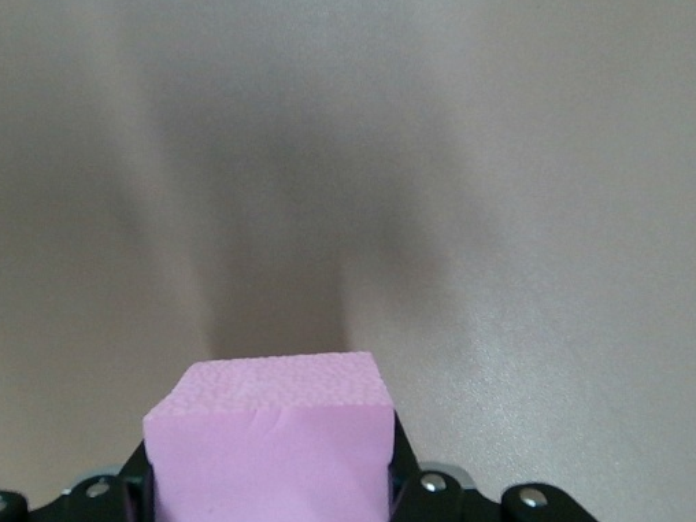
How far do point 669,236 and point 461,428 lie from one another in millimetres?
121

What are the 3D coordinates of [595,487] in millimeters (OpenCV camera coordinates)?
(106, 97, 239)

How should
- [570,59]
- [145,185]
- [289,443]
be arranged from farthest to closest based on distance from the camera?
[145,185]
[570,59]
[289,443]

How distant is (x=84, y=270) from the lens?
25.8 centimetres

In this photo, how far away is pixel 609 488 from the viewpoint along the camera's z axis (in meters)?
0.238

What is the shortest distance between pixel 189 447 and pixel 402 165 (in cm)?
16.0

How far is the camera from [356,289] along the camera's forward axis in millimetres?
245

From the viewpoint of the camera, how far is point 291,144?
24.6cm

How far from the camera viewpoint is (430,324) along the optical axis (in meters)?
0.242

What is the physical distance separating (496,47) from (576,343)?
0.134 metres

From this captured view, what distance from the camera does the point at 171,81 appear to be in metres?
0.250

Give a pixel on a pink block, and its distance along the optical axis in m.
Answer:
(271,452), 0.121 m

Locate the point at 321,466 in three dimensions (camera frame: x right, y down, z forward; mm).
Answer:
(-6, 46, 121)

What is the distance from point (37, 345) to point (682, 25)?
1.097 feet

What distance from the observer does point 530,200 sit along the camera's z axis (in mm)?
236

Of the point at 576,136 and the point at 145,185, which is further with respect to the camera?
the point at 145,185

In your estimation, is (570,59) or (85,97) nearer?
(570,59)

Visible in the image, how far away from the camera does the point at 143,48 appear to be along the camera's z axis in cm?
25.1
